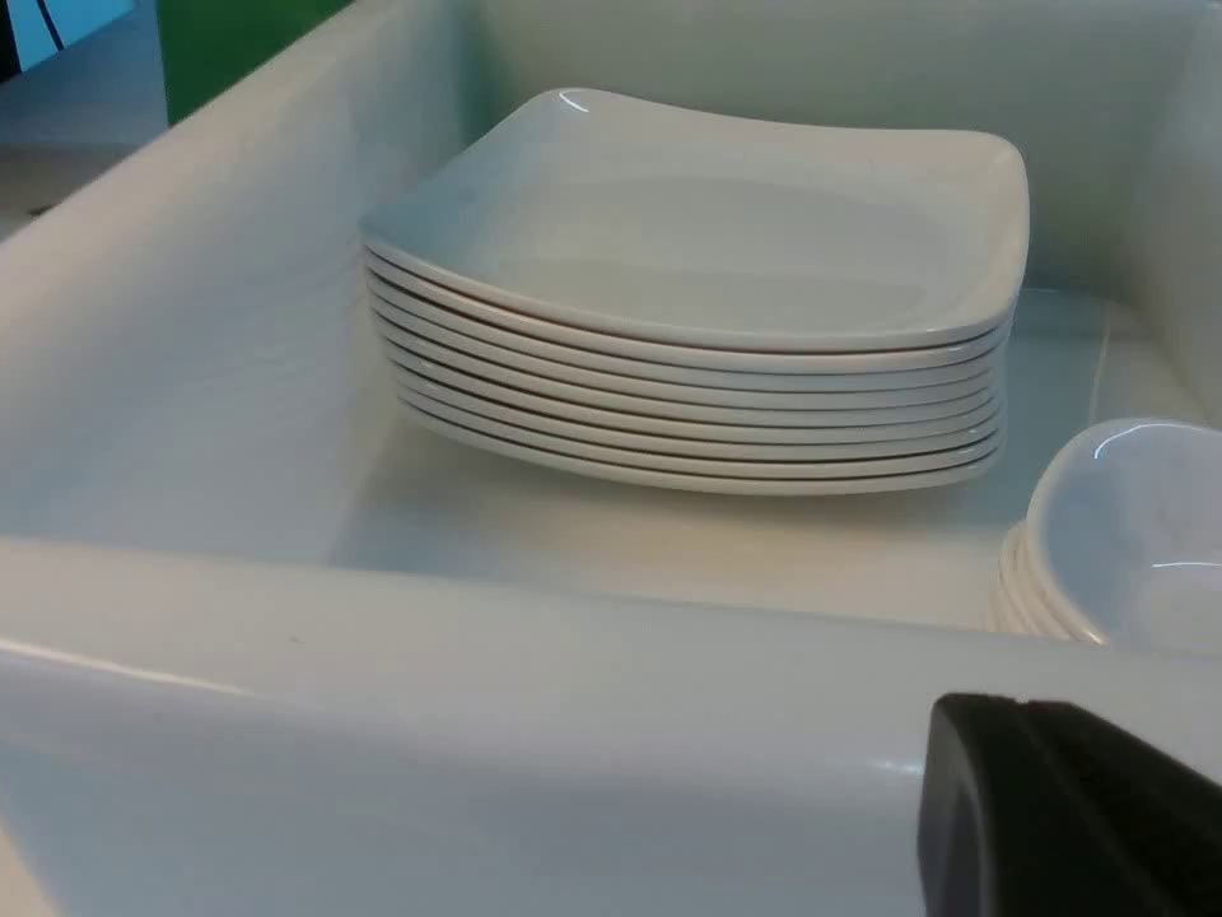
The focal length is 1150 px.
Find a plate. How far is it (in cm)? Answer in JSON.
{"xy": [639, 218], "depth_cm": 47.7}
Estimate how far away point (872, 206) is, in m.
0.49
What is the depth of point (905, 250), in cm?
45.4
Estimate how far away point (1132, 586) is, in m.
0.31
